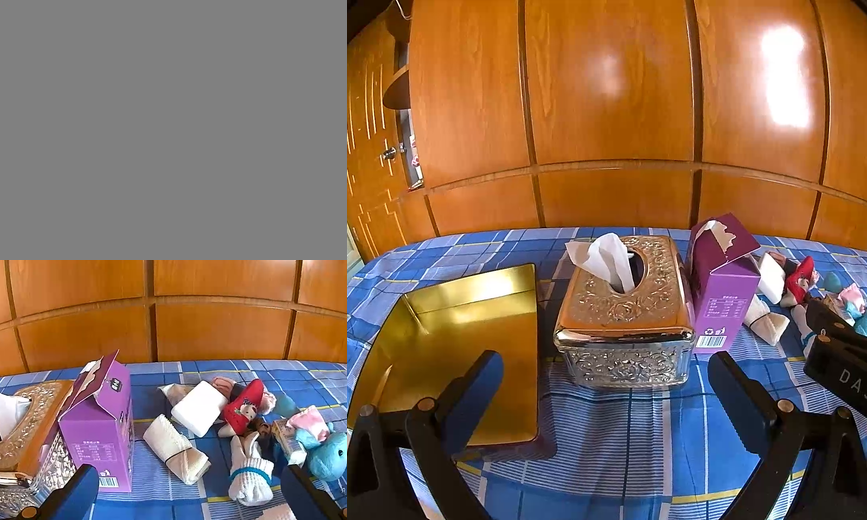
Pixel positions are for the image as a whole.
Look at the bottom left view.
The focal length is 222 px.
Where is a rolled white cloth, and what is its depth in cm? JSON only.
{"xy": [174, 448], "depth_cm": 29.2}
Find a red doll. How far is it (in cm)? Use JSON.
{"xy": [242, 410], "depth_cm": 34.1}
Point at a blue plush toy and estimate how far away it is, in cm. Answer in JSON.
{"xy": [329, 452], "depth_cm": 23.6}
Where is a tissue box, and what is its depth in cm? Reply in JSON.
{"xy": [21, 443], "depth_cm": 16.8}
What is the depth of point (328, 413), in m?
0.394
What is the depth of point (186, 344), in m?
0.562
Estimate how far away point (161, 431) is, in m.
0.306
